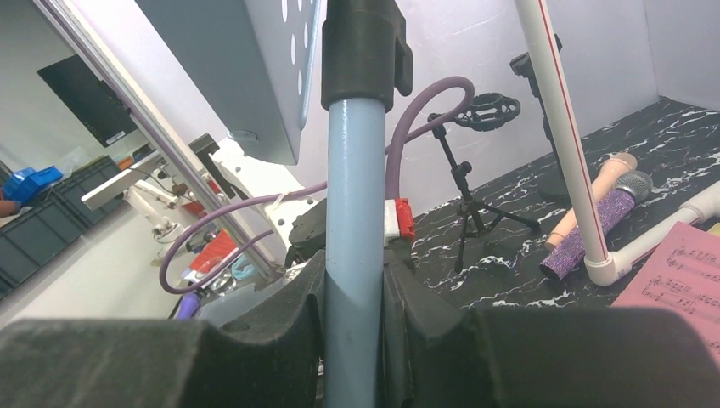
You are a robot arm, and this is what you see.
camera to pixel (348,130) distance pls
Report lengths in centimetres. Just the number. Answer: 11.8
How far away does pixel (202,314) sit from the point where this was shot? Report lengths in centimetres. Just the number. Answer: 103.5
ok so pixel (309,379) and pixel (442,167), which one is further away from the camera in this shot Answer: pixel (442,167)
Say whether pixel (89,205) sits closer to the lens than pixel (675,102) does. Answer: no
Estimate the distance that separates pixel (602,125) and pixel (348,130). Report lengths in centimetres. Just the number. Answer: 90.6
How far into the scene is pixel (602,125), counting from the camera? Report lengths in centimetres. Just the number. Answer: 82.1
